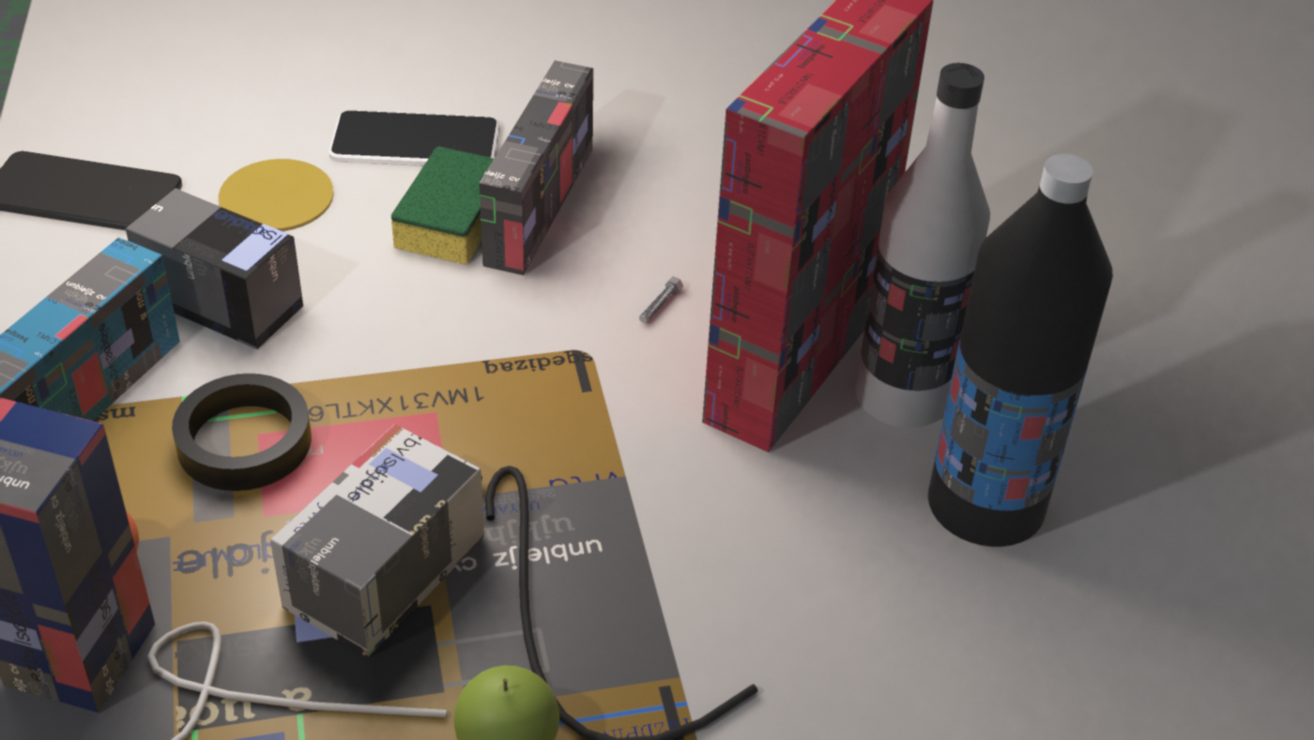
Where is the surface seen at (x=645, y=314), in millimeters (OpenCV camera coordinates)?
(-10, -46, 1440)

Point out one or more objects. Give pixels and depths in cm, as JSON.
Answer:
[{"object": "bolt", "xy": [662, 298], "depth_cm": 145.6}]

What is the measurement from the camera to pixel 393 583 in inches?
46.50

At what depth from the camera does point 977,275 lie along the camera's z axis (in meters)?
1.158

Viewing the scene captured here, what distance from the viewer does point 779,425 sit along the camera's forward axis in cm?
134.2

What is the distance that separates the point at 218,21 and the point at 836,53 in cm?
78.1

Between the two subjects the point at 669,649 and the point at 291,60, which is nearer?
the point at 669,649

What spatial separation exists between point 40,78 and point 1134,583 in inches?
43.03

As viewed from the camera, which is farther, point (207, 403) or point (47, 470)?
point (207, 403)

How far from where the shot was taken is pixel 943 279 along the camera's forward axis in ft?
4.153

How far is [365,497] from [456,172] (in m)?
0.413

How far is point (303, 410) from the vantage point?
4.352ft

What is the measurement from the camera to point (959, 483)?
4.129ft

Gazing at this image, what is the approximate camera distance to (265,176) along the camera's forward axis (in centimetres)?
156.2

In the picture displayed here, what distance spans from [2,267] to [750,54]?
726 mm

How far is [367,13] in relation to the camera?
5.785 feet

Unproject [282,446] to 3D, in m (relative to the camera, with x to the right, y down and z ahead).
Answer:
(-0.275, 0.056, 1.299)

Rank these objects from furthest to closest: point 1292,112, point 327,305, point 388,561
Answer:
point 1292,112 → point 327,305 → point 388,561
